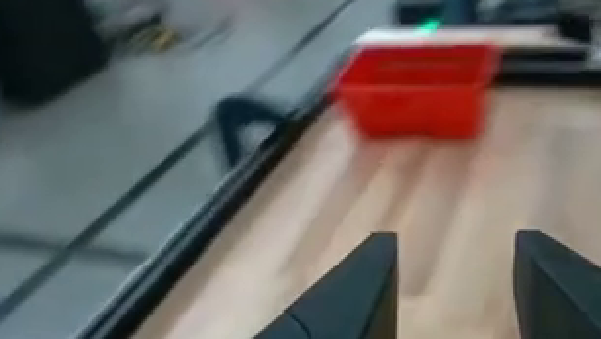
Work out how far the spot at pixel column 231, row 177 is from the camera's viewpoint. In centimeters, please. Answer: 57.1 centimeters
At what distance from the camera does the spot at pixel column 459, row 24 appear in centimeters? Answer: 173.8 centimeters
From where this photo was taken, how far away is the spot at pixel column 183, row 302 in centimeters? Answer: 46.4 centimeters
please estimate depth for the spot at pixel column 271, row 32
In centimeters, please. Answer: 389.0 centimeters
Tell me the distance from the viewpoint to the spot at pixel column 486, row 36. In centimeters, please. Answer: 76.0 centimeters
Please tell me the depth of the spot at pixel column 177, row 67 as seen from the camera. In centimeters, please. Answer: 365.0 centimeters
So how far away from us is the spot at pixel column 425, row 273 in this picture in centimeters? Answer: 43.5 centimeters
